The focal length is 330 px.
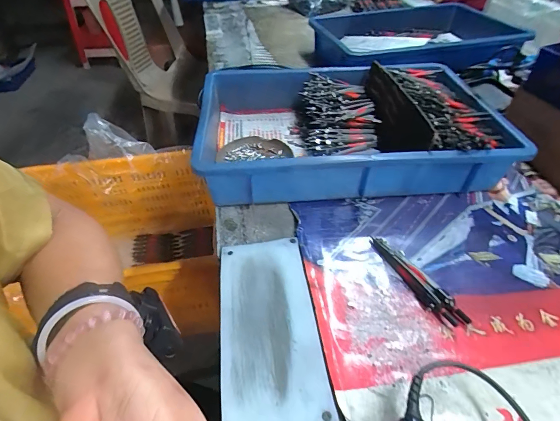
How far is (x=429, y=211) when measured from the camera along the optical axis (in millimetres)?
459

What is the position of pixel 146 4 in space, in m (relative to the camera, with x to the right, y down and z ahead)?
(-0.576, -0.887, 1.436)

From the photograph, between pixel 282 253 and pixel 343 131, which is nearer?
pixel 282 253

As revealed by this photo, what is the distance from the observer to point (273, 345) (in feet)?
1.036

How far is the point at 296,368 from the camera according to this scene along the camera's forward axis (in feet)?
0.982

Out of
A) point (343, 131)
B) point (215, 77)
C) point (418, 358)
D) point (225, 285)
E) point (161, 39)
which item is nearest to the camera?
point (418, 358)

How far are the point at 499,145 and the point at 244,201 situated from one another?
353 millimetres

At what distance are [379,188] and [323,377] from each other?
10.10 inches

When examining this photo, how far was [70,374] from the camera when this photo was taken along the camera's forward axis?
0.199 m

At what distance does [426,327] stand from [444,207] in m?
0.192

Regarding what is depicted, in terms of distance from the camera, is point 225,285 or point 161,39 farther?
point 161,39

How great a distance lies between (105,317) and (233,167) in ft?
0.733

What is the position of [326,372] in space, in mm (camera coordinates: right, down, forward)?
(42, 145, 299)

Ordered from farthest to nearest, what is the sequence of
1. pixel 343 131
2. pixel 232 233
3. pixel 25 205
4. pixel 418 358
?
pixel 343 131, pixel 232 233, pixel 418 358, pixel 25 205

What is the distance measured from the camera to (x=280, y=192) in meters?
0.450

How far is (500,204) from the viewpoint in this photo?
0.465 meters

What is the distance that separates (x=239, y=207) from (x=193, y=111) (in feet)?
2.848

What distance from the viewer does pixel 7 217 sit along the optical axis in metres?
0.251

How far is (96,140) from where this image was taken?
768 millimetres

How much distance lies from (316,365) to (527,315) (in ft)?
0.755

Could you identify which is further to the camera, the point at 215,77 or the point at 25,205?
the point at 215,77

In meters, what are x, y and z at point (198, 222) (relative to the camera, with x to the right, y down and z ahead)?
(-0.230, 0.034, 0.937)

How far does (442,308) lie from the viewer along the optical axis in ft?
1.120
